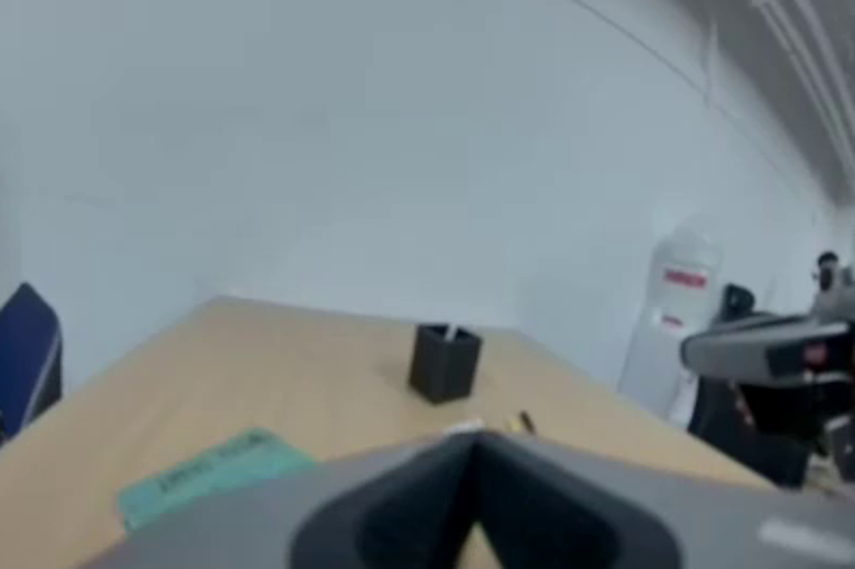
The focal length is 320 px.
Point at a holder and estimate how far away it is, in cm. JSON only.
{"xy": [445, 361], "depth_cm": 50.5}
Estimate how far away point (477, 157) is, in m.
1.001
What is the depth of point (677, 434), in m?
0.523
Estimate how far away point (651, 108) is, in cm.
125.6
